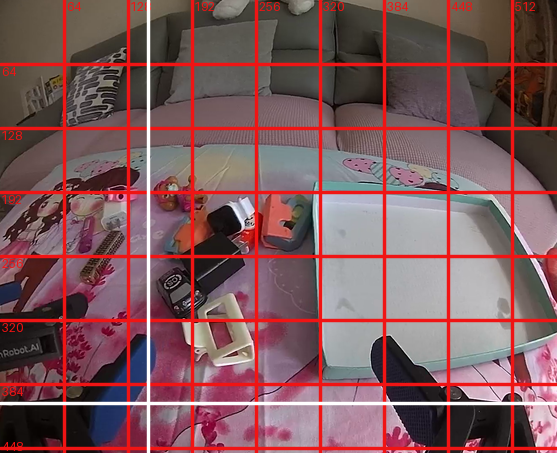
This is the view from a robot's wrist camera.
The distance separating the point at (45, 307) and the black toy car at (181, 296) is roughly 11 cm.
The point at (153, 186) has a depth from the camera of 39 cm.
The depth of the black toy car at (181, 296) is 19 cm.
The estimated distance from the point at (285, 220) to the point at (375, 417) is 21 cm.
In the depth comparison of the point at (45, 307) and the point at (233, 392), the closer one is the point at (45, 307).
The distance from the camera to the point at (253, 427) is 14 cm.
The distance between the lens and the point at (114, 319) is 20 cm.
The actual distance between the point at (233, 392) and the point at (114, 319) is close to 14 cm.
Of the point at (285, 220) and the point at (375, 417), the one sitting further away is the point at (285, 220).
